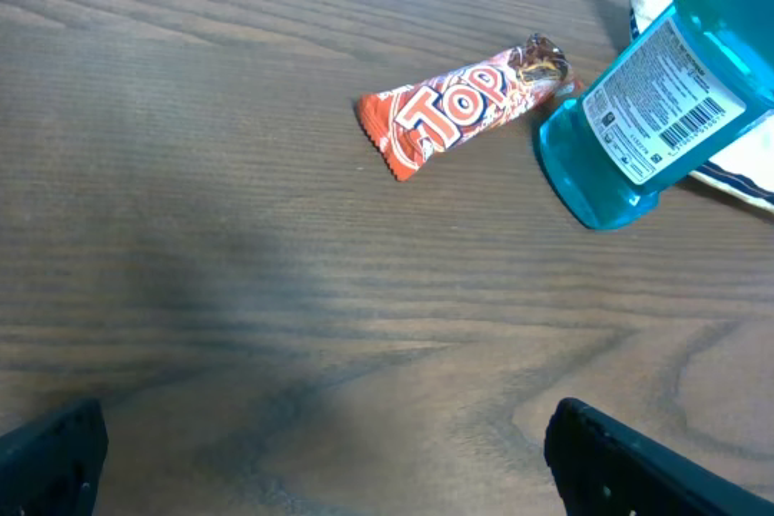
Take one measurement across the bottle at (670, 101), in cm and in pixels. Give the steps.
Actual size ≈ 6.6 cm
Edges: (628, 48), (713, 154)
Size in pixels = sqrt((713 - 628)^2 + (154 - 48)^2) = 136 px
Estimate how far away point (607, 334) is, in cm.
24.1
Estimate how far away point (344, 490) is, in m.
0.174
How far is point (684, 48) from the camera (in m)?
0.204
